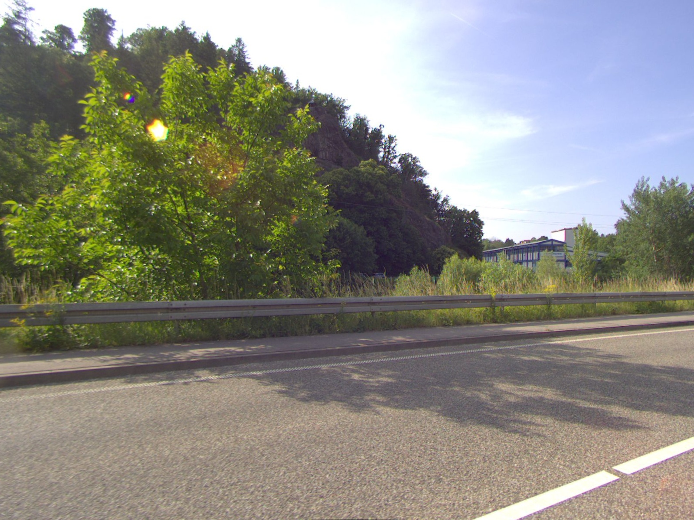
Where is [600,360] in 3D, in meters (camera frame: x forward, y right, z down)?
(6.37, 3.85, 1.47)

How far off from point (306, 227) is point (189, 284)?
263cm

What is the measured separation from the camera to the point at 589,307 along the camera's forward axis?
12757 millimetres

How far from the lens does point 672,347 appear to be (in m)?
7.52

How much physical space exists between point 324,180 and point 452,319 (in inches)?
191

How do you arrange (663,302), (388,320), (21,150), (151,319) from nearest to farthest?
(151,319)
(388,320)
(663,302)
(21,150)

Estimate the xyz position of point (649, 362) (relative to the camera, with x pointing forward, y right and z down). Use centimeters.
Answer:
(637, 459, 149)

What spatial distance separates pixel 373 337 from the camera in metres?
7.31

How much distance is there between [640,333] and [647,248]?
4526 centimetres

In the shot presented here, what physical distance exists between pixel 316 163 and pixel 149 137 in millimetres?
2994

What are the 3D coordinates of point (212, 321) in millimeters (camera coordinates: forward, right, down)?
(7699, -2403, 1057)

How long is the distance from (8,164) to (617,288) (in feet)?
82.8

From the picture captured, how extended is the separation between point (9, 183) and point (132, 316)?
50.7 feet

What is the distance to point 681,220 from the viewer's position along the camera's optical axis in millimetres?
45584

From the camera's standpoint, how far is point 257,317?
8189 millimetres

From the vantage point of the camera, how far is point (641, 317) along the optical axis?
11.2 m

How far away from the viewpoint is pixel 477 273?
103 feet

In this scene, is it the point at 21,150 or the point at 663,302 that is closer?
the point at 663,302

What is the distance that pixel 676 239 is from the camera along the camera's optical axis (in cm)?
4379

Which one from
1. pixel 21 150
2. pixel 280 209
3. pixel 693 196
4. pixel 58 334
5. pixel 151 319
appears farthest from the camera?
pixel 693 196

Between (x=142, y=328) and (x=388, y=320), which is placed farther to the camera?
(x=388, y=320)

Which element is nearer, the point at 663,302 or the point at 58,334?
the point at 58,334

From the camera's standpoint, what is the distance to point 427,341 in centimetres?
752
